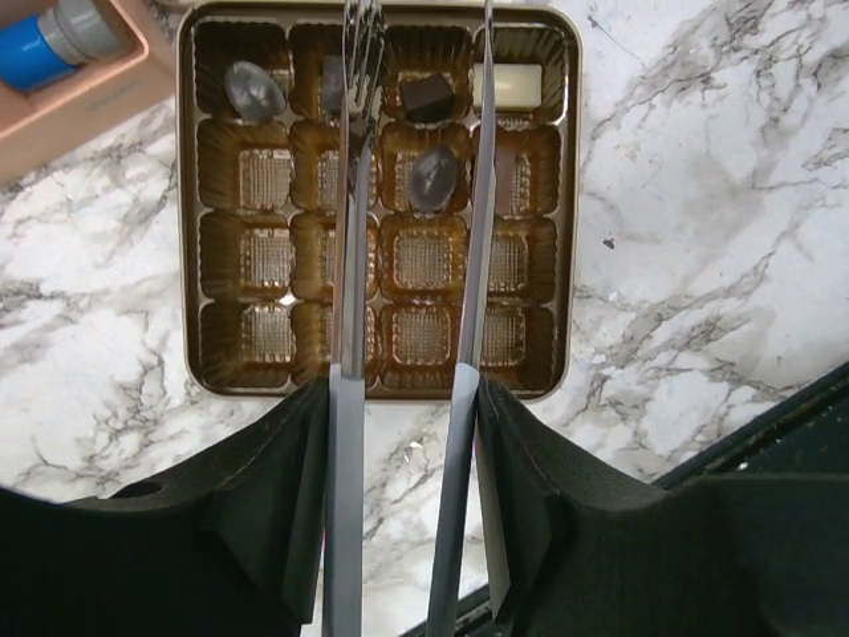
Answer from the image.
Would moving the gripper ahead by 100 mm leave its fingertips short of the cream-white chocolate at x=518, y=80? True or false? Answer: true
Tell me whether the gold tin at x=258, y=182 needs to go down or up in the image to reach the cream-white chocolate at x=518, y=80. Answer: up
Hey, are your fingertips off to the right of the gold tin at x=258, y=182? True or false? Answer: true
